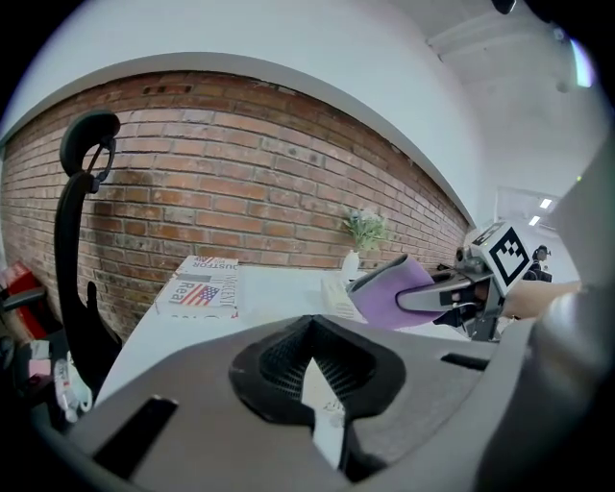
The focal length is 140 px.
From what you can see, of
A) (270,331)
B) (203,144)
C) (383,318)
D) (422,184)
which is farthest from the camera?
(422,184)

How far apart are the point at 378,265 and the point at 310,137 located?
74.6cm

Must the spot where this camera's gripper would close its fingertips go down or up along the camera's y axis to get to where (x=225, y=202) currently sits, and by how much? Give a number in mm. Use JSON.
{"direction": "up", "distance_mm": 200}

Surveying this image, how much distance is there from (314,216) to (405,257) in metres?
0.433

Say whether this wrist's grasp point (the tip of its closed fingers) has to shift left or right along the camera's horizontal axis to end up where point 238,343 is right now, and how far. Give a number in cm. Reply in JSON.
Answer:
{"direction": "left", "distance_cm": 4.4}

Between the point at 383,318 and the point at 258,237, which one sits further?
the point at 258,237

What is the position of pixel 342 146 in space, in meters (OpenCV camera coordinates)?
(0.141, -0.419, 0.539)

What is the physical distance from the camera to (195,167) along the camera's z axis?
0.374m

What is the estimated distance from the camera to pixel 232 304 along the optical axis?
0.859 feet

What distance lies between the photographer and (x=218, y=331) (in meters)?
0.225

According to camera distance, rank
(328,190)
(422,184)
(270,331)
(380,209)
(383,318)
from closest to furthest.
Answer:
1. (270,331)
2. (383,318)
3. (328,190)
4. (380,209)
5. (422,184)

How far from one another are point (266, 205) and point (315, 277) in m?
0.333

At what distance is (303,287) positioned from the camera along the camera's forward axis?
470mm

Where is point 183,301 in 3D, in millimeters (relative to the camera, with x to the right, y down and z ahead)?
(-247, 110, 220)

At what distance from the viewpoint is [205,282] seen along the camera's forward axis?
0.996 ft

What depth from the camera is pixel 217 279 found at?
33.0cm

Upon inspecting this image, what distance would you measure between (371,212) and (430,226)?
32.58 inches

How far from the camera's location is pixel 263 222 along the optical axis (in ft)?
1.678

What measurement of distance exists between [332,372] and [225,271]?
39.9 centimetres

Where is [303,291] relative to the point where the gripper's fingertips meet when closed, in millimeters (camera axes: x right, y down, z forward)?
(-27, 95, 339)

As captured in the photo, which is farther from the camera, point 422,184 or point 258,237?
point 422,184

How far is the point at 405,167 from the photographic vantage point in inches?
27.54

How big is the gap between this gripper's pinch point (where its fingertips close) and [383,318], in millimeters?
161

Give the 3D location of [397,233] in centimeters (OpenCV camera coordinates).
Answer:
(53.9, -6.8, 80.8)

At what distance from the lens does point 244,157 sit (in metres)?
0.426

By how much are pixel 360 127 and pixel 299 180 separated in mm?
407

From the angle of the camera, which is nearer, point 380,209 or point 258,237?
point 258,237
